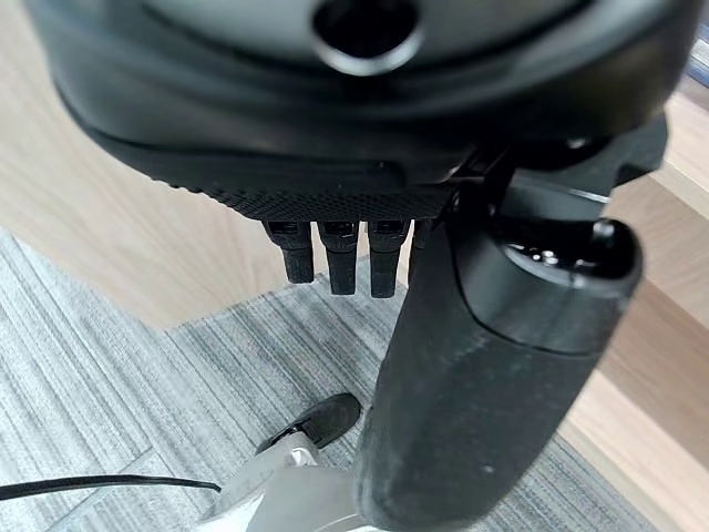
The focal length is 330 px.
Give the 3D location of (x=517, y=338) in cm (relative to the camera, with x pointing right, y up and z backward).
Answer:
(2.5, -1.0, -5.7)

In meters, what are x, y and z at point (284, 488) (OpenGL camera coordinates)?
(-0.062, -0.151, -0.241)

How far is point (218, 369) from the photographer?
58.6 centimetres

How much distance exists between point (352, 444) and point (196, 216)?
42.4 centimetres

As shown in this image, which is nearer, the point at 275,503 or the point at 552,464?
the point at 275,503

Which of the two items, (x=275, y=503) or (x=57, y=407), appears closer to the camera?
(x=275, y=503)

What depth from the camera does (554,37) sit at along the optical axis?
4.1cm

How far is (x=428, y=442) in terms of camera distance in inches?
2.95

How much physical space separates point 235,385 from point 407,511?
0.561m

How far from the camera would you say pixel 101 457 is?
533 millimetres

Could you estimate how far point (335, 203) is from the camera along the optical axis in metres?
0.084

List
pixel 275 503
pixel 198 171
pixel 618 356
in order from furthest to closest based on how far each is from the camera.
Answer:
pixel 618 356 → pixel 275 503 → pixel 198 171

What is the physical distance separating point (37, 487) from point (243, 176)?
274mm

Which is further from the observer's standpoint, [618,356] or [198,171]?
[618,356]

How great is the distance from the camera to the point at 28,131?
8.85 inches

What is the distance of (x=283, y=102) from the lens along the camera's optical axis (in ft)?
0.158

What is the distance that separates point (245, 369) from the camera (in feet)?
1.930

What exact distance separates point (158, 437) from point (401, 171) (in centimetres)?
66.1

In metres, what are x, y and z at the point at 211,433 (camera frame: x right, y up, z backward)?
(-0.262, -0.255, -0.552)

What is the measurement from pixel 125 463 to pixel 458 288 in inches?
27.12

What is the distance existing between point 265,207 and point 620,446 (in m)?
0.627

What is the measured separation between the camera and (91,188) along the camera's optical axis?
0.925 ft

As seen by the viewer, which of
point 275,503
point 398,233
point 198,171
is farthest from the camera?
point 275,503
